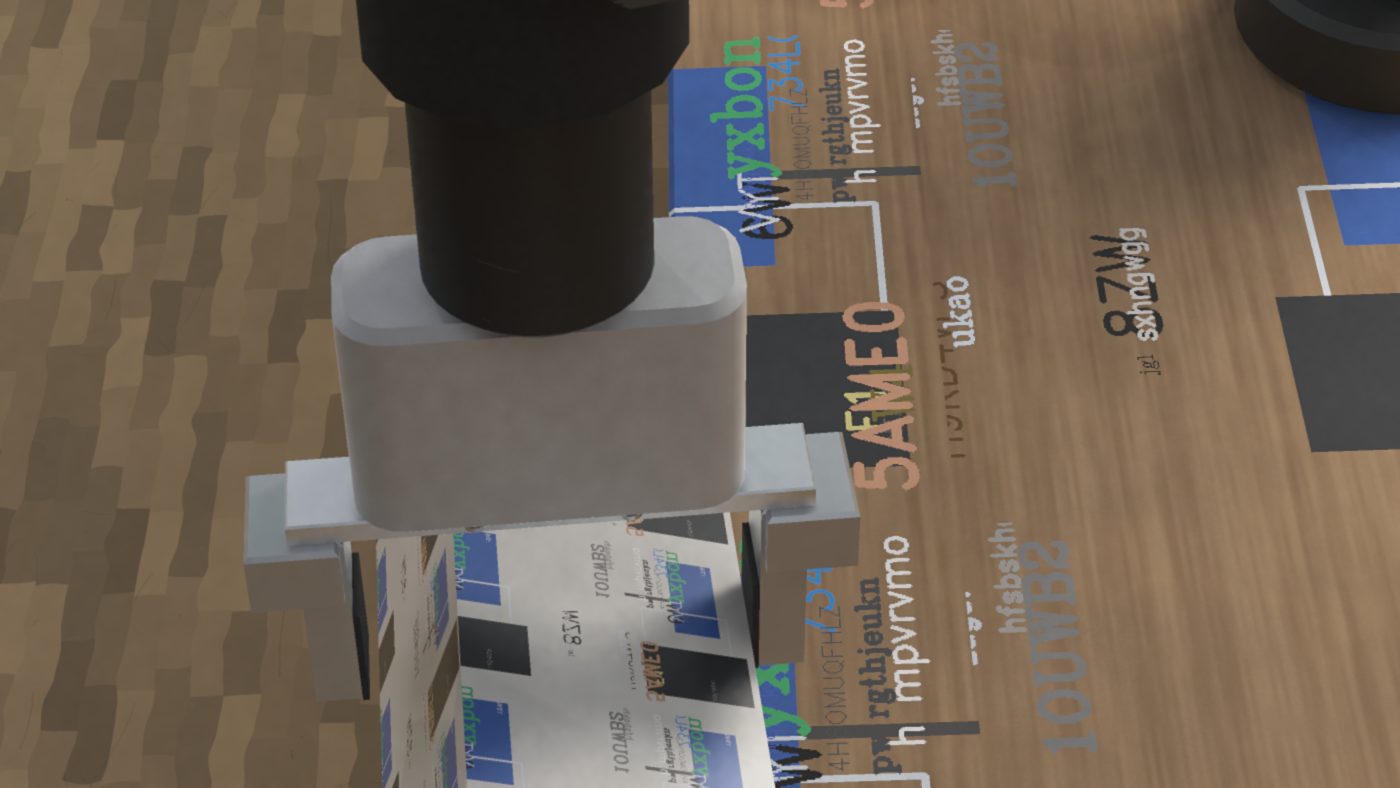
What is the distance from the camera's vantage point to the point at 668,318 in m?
0.56

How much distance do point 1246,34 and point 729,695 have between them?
44.8cm

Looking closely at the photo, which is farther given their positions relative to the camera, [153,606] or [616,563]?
[153,606]

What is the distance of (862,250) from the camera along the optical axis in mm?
914

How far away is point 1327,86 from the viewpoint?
0.95m

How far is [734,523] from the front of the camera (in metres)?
0.83

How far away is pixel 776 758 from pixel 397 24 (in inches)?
13.01

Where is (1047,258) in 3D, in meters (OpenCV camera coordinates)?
(0.116, -0.045, 0.908)

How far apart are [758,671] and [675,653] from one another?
0.17m

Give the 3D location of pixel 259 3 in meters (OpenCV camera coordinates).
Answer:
(-0.336, -0.298, 2.077)

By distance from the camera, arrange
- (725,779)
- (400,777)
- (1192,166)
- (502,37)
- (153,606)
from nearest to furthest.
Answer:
1. (502,37)
2. (725,779)
3. (400,777)
4. (1192,166)
5. (153,606)

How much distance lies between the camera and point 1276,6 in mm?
947

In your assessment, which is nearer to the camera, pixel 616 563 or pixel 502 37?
pixel 502 37

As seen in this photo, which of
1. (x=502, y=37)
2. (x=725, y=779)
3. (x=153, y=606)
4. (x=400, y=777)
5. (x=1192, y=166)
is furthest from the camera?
(x=153, y=606)

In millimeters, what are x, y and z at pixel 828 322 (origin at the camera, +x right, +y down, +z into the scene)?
(42, -23, 890)

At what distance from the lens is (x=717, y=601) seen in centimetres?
64.0

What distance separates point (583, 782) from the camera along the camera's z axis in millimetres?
583

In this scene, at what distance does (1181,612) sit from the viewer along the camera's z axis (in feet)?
2.62

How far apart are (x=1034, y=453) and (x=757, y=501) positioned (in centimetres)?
26.3

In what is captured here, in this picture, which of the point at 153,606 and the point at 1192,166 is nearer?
the point at 1192,166

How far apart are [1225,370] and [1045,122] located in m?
0.13

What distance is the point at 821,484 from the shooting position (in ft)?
2.00

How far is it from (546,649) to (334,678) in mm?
52
